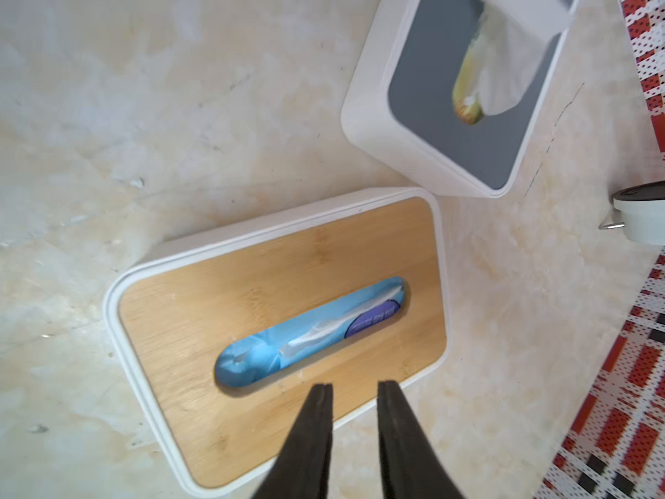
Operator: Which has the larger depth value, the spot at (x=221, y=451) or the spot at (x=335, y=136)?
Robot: That would be the spot at (x=335, y=136).
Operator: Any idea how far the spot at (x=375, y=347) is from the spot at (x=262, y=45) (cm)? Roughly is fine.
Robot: 19 centimeters or so.
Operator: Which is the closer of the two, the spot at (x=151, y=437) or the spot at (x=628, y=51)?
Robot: Going with the spot at (x=151, y=437).
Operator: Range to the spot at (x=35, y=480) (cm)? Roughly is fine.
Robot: Roughly 18 centimeters from the viewpoint.
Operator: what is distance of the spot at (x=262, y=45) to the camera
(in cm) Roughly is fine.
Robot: 18 centimeters or so.
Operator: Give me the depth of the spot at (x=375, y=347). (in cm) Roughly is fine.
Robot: Close to 18 centimeters.
